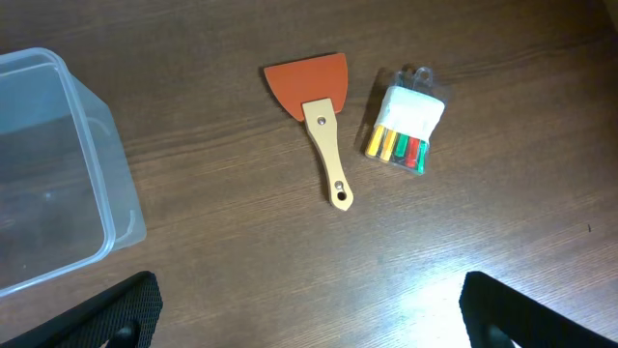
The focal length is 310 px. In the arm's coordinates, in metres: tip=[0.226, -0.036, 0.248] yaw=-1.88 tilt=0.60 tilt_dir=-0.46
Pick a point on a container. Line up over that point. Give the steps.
Container: at (71, 218)
Spot straight below the gripper: (284, 242)
Error right in the picture: about -0.229 m
Error up in the picture: about 0.024 m
Picture right, in the arm's axes = (cos(yaw), sin(yaw)) = (cos(-1.88), sin(-1.88)) = (-0.304, -0.953)
Picture up, in the arm's axes = (-sin(yaw), cos(yaw)) = (0.953, -0.304)
Move = error right * picture right + error up * picture up = -0.229 * (-0.304, -0.953) + 0.024 * (0.953, -0.304) = (0.092, 0.211) m
Target = tip + move = (0.226, -0.036) + (0.092, 0.211) = (0.318, 0.175) m
Distance to move = sqrt(0.092^2 + 0.211^2) = 0.230 m
Lined up to begin with (within 0.02 m)? 0.230 >= 0.02, so no
